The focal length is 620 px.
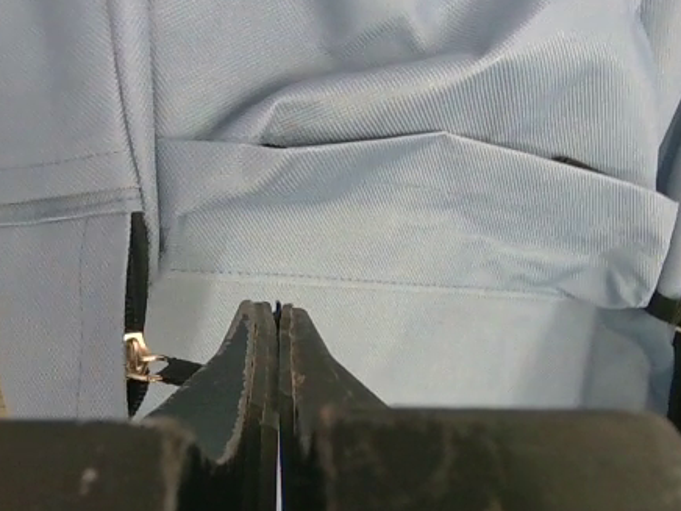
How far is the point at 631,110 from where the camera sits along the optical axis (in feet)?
0.70

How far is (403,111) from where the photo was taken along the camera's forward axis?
0.649 feet

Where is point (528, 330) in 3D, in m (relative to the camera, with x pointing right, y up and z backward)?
(0.081, -0.032, -0.273)

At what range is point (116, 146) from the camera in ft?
0.56

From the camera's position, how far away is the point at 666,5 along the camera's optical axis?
0.750 ft

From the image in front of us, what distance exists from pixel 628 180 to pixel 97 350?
0.19 m

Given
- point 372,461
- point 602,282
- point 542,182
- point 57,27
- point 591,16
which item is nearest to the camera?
point 372,461

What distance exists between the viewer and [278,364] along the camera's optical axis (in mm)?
104

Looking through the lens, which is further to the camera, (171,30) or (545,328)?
(545,328)

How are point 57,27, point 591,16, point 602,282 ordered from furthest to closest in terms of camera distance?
point 602,282, point 591,16, point 57,27

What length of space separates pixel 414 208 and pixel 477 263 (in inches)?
1.69

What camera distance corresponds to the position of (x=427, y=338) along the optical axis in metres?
0.26

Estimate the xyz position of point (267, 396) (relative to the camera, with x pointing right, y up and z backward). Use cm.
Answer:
(-1.1, -2.1, -9.0)

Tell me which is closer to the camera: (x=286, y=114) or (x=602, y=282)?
(x=286, y=114)

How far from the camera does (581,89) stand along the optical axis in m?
0.20

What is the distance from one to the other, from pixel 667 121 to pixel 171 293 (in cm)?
20.3

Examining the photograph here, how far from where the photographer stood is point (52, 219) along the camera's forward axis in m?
0.18

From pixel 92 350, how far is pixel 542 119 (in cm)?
16.1

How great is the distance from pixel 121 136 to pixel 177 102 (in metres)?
0.03

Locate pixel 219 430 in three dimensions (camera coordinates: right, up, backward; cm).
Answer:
(-1.5, -2.1, -7.4)

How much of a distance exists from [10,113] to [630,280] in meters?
0.24

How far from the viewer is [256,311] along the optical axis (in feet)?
0.45

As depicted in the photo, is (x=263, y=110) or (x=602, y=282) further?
(x=602, y=282)
